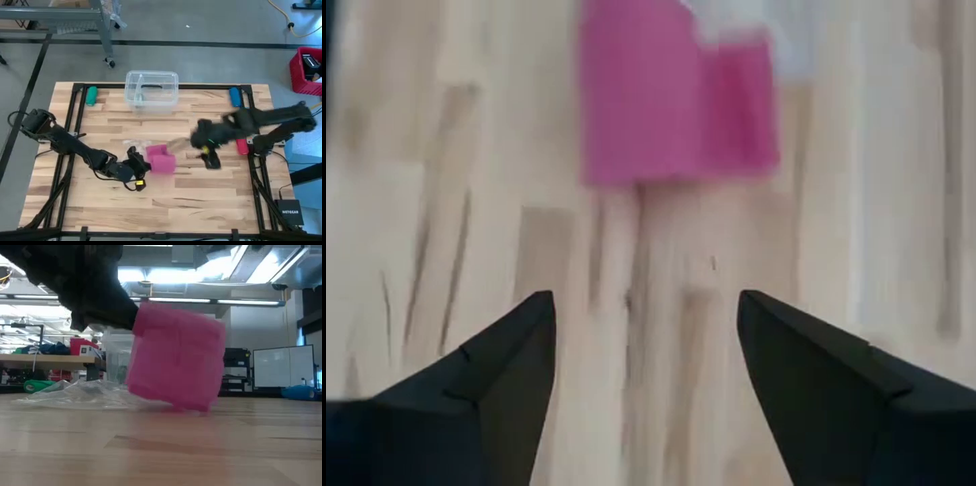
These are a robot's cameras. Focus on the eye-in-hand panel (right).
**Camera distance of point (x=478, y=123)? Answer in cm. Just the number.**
35.9

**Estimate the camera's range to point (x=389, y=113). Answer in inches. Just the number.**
14.1

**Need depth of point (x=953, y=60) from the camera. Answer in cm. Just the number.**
37.5

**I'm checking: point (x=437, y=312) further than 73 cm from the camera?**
nope

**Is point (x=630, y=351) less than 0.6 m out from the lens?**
yep

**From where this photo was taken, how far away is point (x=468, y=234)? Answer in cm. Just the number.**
35.0

